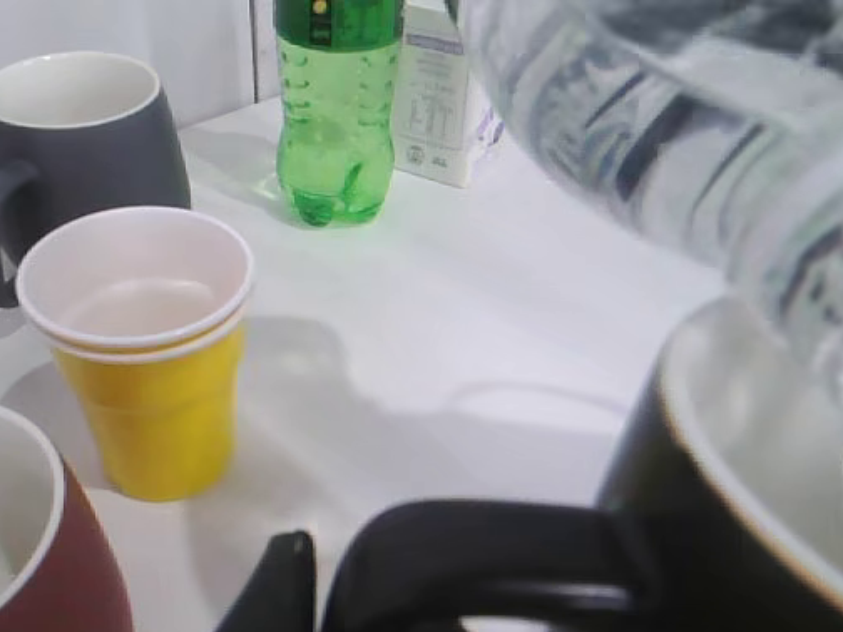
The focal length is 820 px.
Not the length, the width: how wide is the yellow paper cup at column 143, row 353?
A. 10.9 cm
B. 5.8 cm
B.
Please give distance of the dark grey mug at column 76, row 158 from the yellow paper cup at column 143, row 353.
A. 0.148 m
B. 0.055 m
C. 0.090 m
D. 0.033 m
A.
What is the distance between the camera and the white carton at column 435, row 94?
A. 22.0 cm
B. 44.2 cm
B.
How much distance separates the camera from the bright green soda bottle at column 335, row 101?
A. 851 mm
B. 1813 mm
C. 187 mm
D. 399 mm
D.
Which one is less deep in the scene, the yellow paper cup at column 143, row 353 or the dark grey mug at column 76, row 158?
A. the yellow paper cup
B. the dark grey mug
A.
